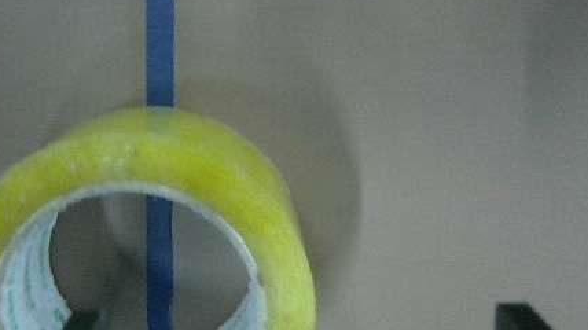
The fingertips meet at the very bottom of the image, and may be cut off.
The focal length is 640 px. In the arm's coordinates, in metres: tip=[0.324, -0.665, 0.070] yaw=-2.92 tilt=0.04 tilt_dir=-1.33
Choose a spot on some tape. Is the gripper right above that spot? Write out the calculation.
Tape: at (3, 307)
Where the gripper would land: (290, 285)
Offset right in the picture ≈ -0.087 m
Offset up in the picture ≈ -0.007 m
Picture right, in the arm's axes = (cos(yaw), sin(yaw)) = (cos(-2.92), sin(-2.92)) = (-0.976, -0.220)
Picture up, in the arm's axes = (-sin(yaw), cos(yaw)) = (0.220, -0.976)
Move = offset right × picture right + offset up × picture up = -0.087 × (-0.976, -0.220) + (-0.007) × (0.220, -0.976) = (0.083, 0.026) m
Target = tip + move = (0.324, -0.665) + (0.083, 0.026) = (0.407, -0.639) m
Length of the move = √(0.083² + 0.026²) = 0.087 m
Lined up (within 0.02 m)? 0.087 ≥ 0.02, so no
